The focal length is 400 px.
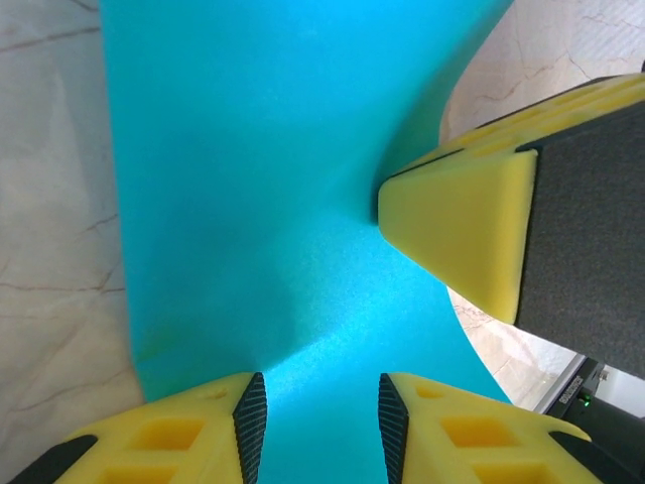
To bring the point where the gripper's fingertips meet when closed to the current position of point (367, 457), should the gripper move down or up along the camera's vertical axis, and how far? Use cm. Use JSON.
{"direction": "down", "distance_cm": 3.6}

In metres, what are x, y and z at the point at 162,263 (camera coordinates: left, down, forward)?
(0.027, 0.004, 0.069)

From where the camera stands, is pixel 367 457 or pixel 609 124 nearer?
pixel 609 124

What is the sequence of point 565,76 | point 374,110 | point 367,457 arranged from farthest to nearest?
point 565,76 → point 367,457 → point 374,110

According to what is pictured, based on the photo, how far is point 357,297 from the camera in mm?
106

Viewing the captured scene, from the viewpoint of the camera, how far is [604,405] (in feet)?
1.148

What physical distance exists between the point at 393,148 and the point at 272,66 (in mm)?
41

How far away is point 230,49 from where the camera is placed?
0.065m

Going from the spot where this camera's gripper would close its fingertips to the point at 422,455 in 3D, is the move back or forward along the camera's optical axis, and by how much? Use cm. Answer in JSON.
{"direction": "back", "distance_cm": 3.4}

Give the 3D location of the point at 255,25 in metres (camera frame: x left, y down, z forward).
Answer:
(0.010, -0.037, 0.067)

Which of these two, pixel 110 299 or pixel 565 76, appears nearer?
pixel 110 299

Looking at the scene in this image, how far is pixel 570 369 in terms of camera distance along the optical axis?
14.01 inches

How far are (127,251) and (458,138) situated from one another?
90 mm

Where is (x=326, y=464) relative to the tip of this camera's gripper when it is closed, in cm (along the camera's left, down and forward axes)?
(-0.2, 3.0, 2.3)

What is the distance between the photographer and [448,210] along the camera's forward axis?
8.2 centimetres

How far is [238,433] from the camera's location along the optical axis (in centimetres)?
6.9

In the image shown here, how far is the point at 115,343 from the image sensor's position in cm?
6.8

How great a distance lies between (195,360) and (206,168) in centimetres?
3.8

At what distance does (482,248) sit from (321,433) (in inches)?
2.73

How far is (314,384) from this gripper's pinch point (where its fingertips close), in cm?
1.2

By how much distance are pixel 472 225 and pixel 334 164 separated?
0.032m

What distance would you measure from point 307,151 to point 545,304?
56 mm

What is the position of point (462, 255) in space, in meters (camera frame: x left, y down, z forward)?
(-0.030, 0.003, 0.082)

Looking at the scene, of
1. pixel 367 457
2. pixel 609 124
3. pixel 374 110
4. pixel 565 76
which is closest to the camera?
pixel 609 124

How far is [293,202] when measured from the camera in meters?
0.084

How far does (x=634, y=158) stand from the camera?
2.42 inches

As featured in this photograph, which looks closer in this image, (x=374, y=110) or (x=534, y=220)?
(x=534, y=220)
